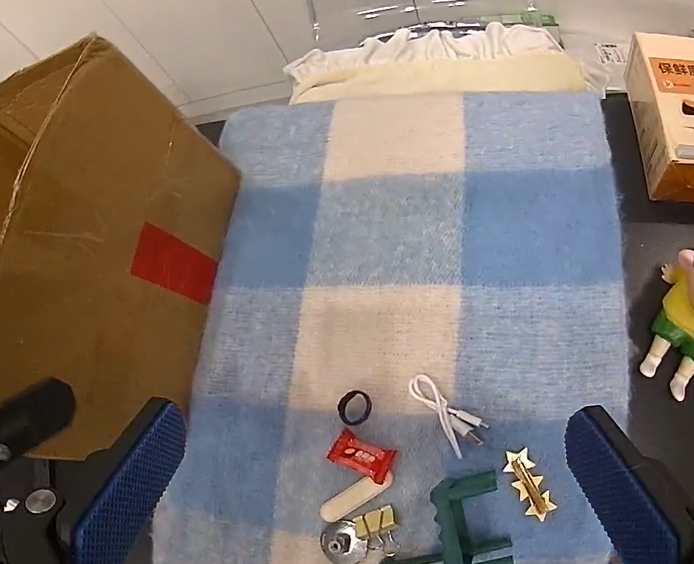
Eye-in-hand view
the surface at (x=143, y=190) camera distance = 32.1 centimetres
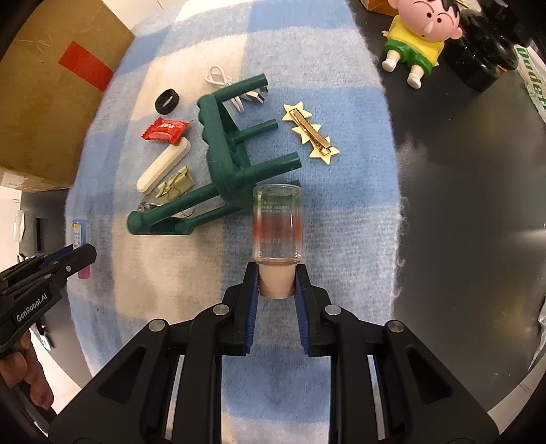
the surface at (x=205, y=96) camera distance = 9.7 centimetres
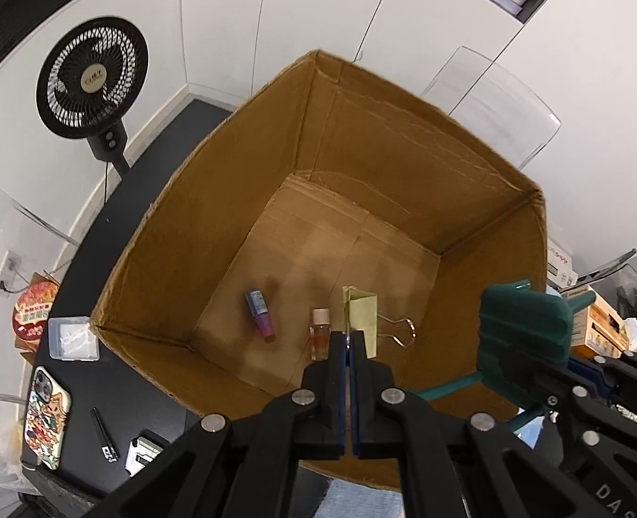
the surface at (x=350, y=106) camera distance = 27.5 centimetres
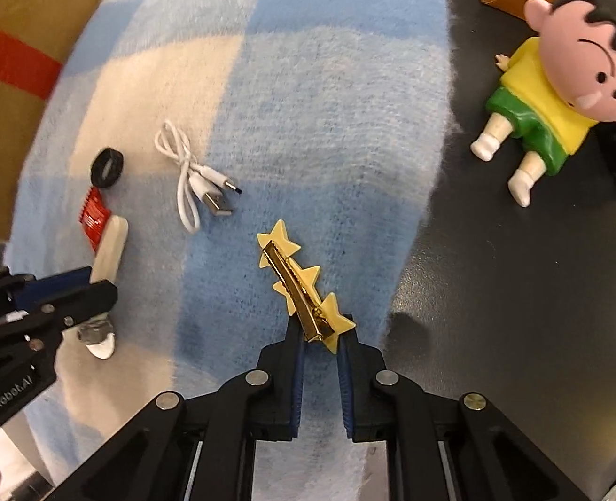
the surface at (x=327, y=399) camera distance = 13.7 centimetres
